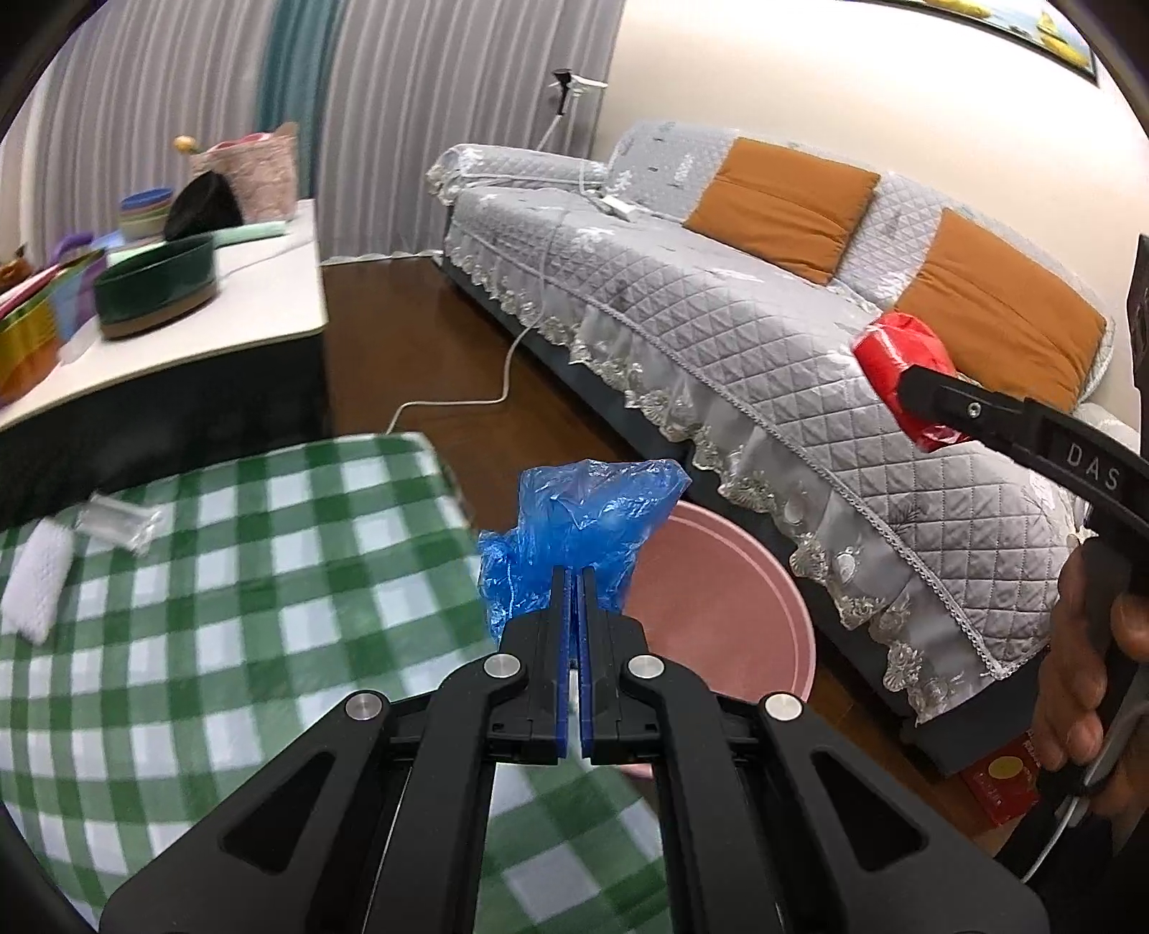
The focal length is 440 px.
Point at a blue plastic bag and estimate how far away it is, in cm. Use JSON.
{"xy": [588, 514], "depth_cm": 12.2}
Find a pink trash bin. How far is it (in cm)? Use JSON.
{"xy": [716, 604], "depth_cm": 40.8}
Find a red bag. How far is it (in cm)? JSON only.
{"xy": [895, 342], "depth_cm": 14.4}
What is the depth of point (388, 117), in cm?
139.2
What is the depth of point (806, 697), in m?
0.254
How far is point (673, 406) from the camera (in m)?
0.707
